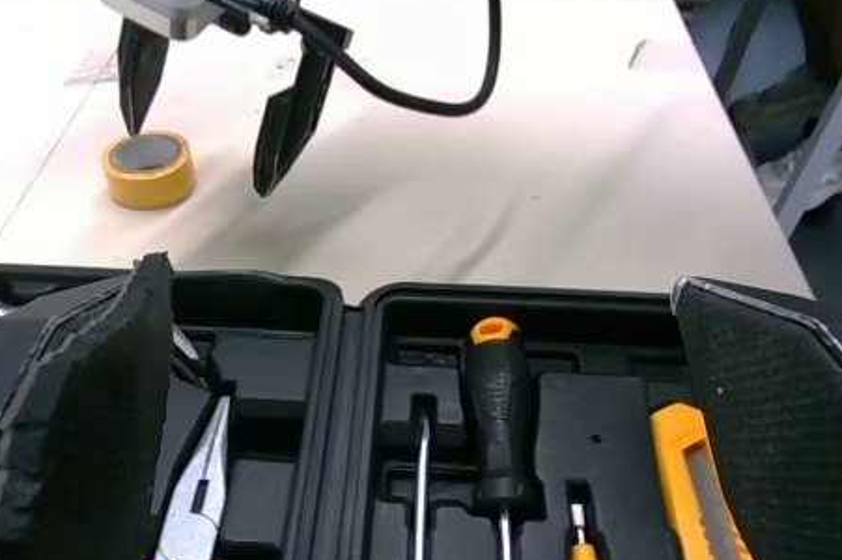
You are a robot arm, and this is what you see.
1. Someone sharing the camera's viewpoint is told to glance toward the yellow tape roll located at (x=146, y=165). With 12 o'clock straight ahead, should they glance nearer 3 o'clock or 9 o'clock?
9 o'clock
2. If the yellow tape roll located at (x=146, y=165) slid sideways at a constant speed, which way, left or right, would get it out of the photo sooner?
Left
